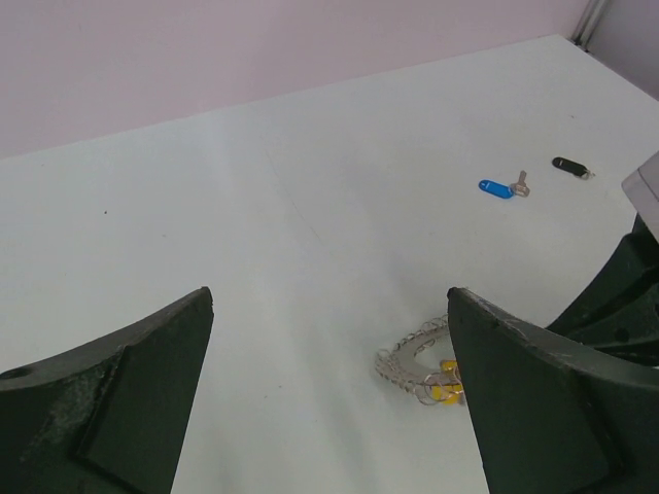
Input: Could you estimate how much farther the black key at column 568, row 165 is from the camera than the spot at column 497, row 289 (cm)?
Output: 12.0
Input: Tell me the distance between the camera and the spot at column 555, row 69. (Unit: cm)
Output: 75.1
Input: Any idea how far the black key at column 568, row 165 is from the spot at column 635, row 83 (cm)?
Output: 37.6
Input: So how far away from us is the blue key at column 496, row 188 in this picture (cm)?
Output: 56.2
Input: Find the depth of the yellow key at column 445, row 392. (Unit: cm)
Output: 39.6
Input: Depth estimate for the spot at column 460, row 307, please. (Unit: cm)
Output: 13.7
